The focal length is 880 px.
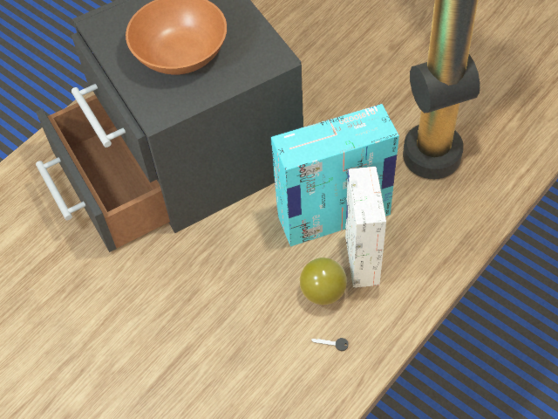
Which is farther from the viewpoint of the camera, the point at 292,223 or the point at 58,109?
the point at 58,109

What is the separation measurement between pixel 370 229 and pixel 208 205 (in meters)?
0.295

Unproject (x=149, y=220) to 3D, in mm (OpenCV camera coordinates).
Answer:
(-192, 16, 1314)

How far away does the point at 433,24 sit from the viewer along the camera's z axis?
115.3cm

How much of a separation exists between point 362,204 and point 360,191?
0.068 ft

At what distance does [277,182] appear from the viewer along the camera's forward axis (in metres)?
1.252

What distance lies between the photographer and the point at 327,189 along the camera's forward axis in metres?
1.230

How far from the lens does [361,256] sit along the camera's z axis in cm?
120.5

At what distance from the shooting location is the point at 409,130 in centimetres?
143.2

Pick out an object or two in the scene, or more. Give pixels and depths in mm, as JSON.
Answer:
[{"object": "box", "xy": [325, 168], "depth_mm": 1187}, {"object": "key", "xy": [336, 343], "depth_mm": 1229}, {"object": "bowl", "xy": [176, 35], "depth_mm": 1236}, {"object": "ball", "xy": [323, 281], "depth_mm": 1217}]

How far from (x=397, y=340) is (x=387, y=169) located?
23.7cm

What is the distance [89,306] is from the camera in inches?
50.47

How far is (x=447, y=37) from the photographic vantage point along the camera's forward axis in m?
1.147

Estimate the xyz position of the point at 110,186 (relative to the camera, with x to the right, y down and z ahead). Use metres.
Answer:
(-0.264, -0.036, 1.382)

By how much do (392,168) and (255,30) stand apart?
271 mm

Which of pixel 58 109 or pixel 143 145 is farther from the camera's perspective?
pixel 58 109

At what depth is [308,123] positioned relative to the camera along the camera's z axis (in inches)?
57.04
